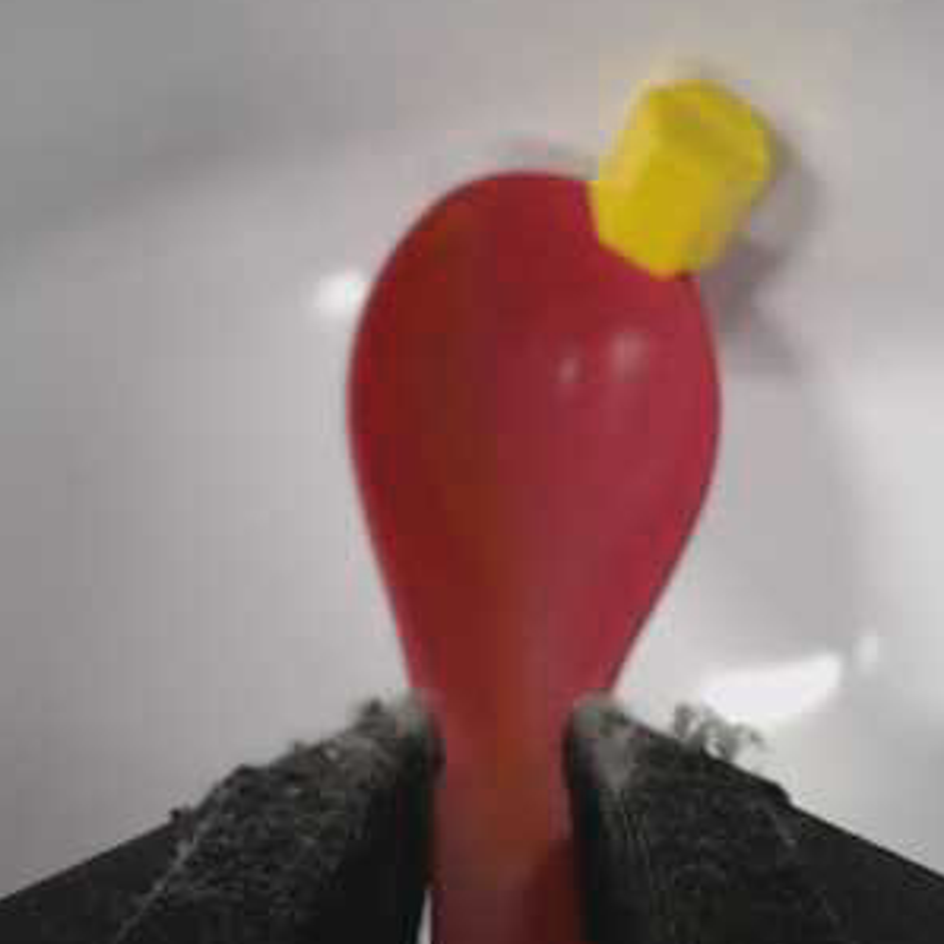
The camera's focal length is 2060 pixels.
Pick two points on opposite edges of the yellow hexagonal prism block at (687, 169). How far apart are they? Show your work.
Physical span ≈ 2.1 cm
Endpoints: (635, 263), (731, 91)
Span in the image = √((731 - 635)² + (263 - 91)²) = 197 px
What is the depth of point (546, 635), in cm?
17.9
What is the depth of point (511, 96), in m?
0.224
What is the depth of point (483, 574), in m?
0.181
